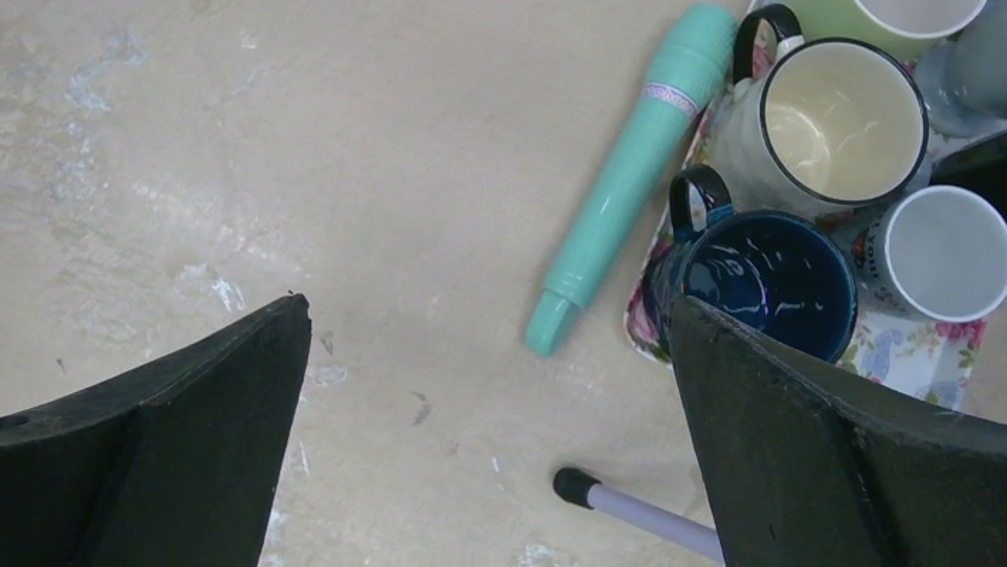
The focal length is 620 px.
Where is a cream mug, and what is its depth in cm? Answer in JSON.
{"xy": [818, 147], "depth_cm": 39.6}
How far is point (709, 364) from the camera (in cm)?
12.3
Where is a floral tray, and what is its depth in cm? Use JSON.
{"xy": [913, 357], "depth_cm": 38.9}
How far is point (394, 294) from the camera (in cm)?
38.1
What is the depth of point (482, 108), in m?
0.398
